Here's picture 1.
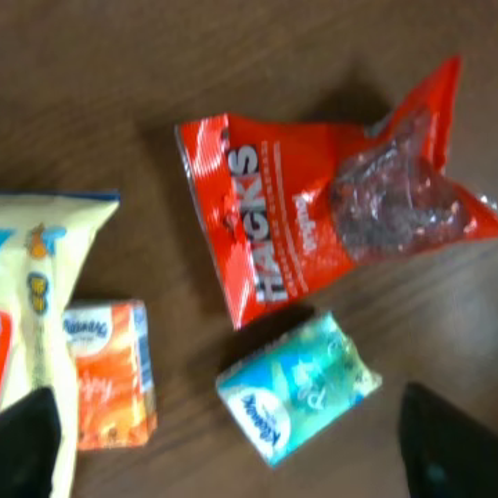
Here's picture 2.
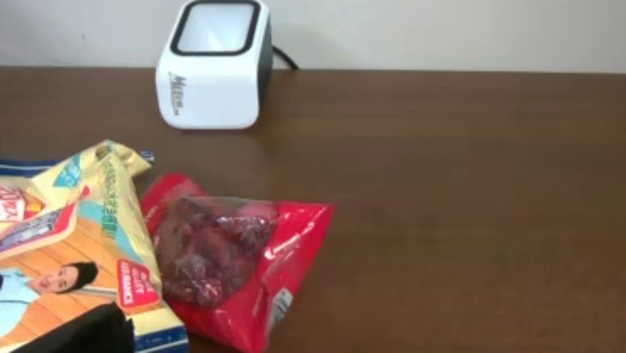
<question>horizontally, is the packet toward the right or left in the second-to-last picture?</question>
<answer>right</answer>
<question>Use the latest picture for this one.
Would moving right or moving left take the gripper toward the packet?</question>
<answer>left</answer>
